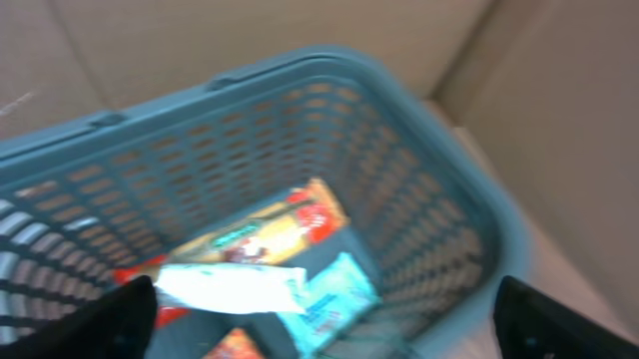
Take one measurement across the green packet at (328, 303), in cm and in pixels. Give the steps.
Actual size ≈ 13.6 cm
Opposite edges: (290, 336), (364, 273)
Size in the image = √((364 − 290)² + (336 − 273)²) = 97 px
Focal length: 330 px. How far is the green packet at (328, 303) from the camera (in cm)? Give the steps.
Depth = focal length × actual size ÷ size in the image = 330 × 13.6 ÷ 97 = 46.3 cm
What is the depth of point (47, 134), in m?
0.255
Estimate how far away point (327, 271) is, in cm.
47.9
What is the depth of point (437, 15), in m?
0.554
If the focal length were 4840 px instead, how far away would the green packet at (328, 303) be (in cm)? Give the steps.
Depth = focal length × actual size ÷ size in the image = 4840 × 13.6 ÷ 97 = 678.6 cm
